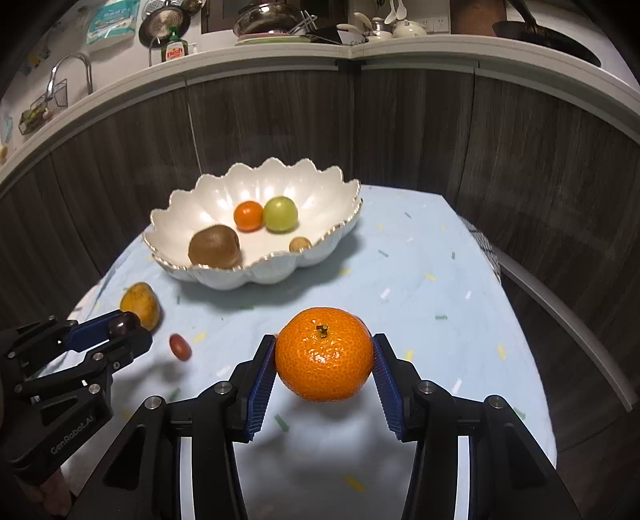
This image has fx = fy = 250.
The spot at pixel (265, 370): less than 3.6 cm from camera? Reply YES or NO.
NO
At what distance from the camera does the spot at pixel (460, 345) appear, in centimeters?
19.2 cm
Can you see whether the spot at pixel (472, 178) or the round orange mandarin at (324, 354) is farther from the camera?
The spot at pixel (472, 178)
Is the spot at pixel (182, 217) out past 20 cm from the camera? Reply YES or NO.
YES
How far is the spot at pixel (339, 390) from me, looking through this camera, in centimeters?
9.1 cm
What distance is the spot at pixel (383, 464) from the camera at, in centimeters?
12.5 cm
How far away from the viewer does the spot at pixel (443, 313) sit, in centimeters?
22.2 cm
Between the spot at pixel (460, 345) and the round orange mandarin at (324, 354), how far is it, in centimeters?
16.1 cm
